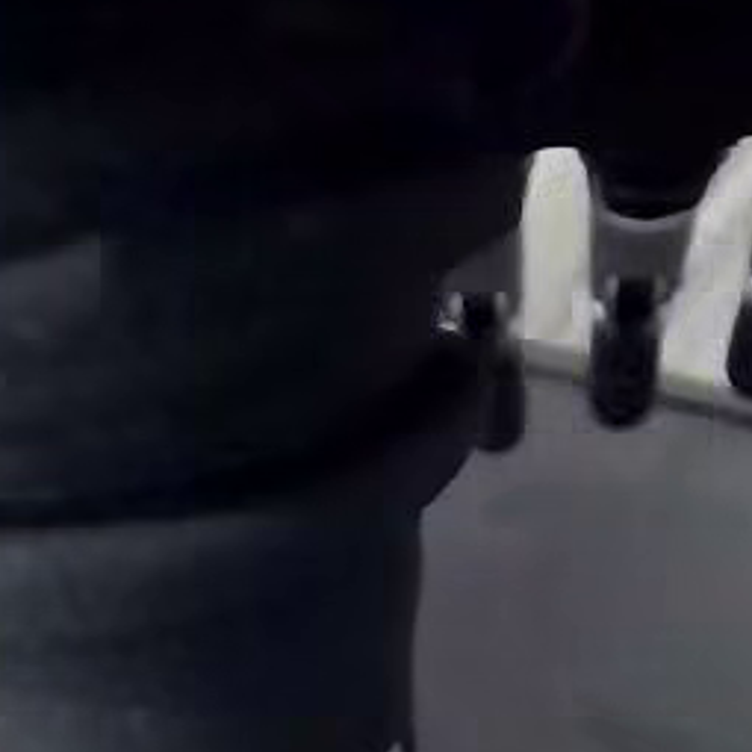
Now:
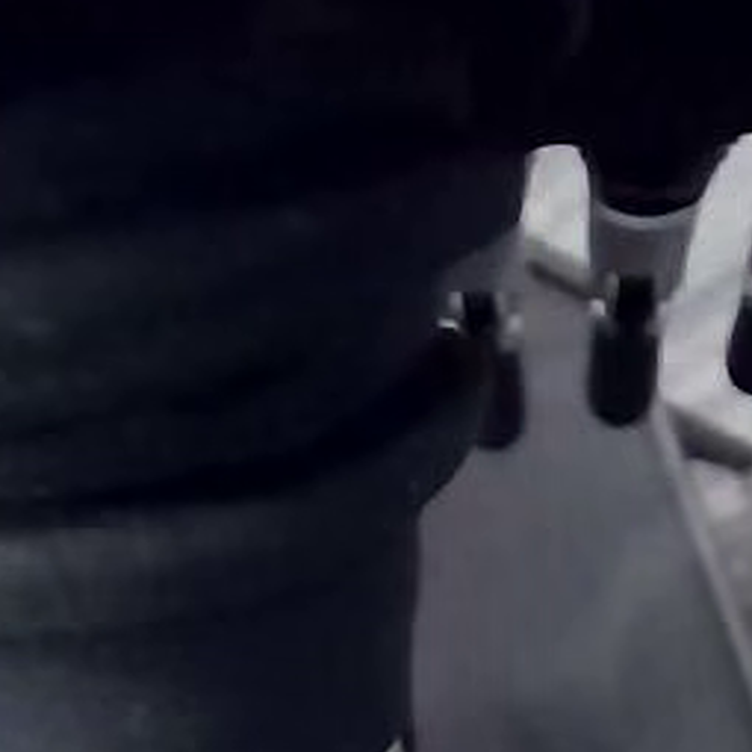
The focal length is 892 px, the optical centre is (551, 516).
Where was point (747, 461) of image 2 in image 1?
out of view
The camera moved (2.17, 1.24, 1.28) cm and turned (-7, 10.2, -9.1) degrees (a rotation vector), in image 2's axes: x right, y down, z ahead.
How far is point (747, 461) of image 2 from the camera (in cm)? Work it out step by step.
Same point in image 1: out of view, so can't triangulate
Depth by eye ~ 68.3 cm
